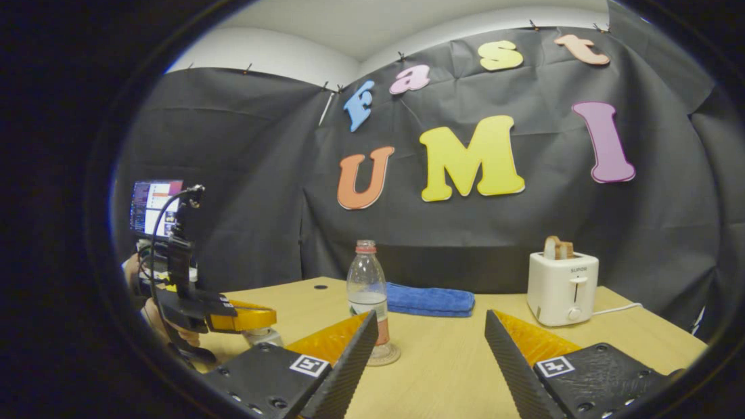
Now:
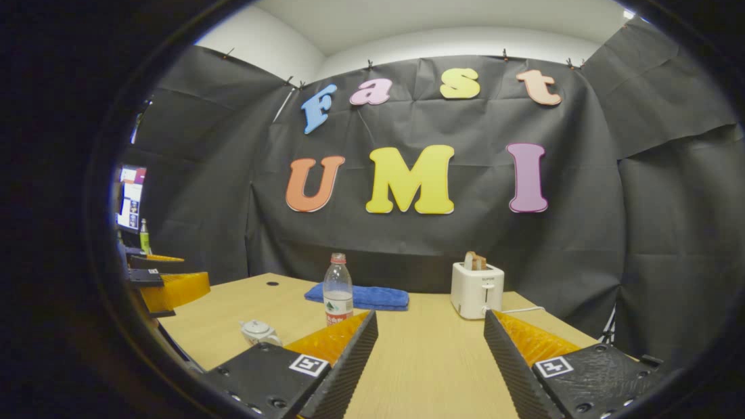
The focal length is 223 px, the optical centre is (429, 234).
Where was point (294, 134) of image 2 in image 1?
[341, 134]
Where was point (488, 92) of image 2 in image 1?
[533, 59]
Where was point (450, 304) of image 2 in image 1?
[526, 307]
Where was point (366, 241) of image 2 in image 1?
[425, 234]
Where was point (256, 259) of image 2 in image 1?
[311, 264]
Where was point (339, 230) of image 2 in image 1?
[395, 225]
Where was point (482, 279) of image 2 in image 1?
[570, 271]
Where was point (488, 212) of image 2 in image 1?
[567, 186]
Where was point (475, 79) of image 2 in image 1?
[514, 49]
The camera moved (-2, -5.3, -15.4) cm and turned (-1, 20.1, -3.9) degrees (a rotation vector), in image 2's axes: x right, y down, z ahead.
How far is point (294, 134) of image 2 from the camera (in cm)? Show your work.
In image 1: (341, 134)
Lens distortion: too large to triangulate
Depth ≈ 97.8 cm
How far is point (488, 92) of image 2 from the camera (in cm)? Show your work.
In image 1: (533, 59)
Lens distortion: too large to triangulate
Depth ≈ 82.9 cm
